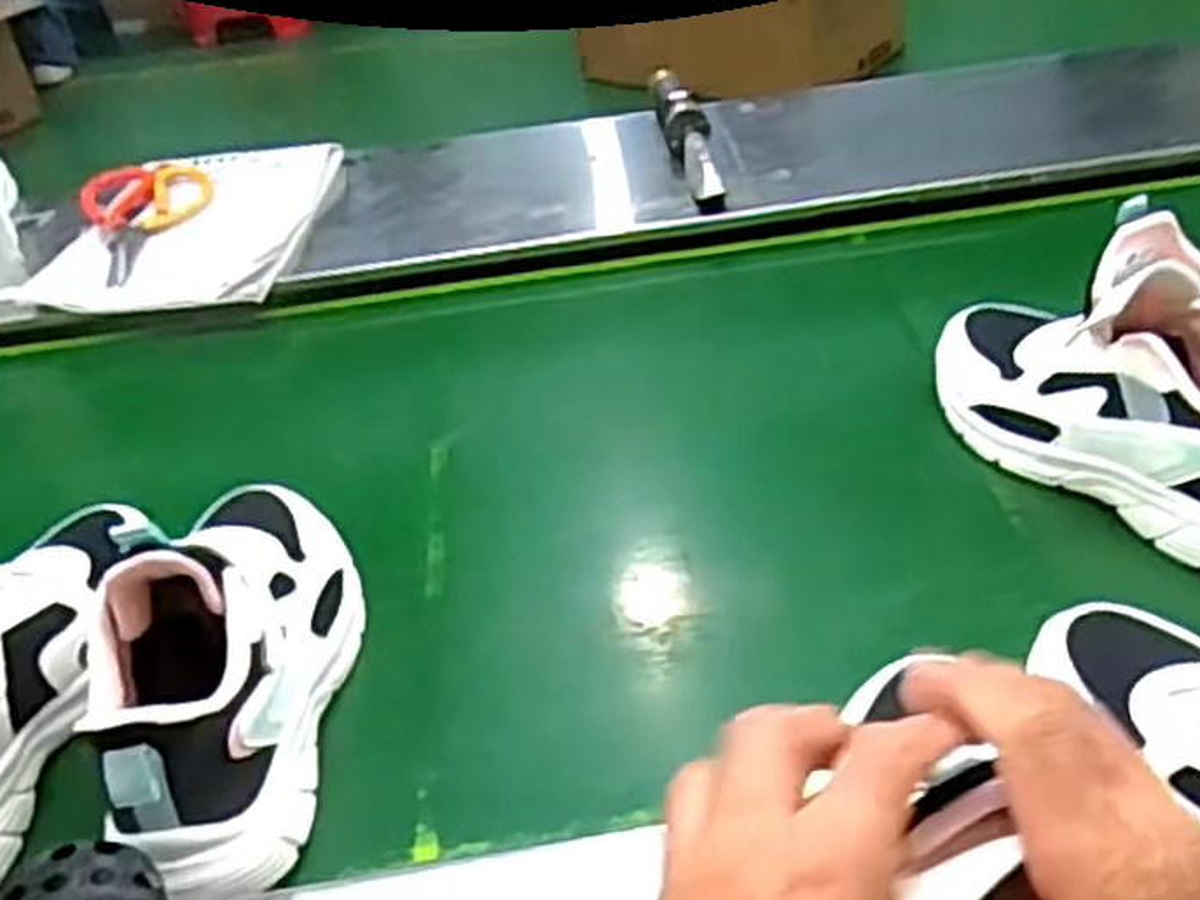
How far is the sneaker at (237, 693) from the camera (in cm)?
57.8
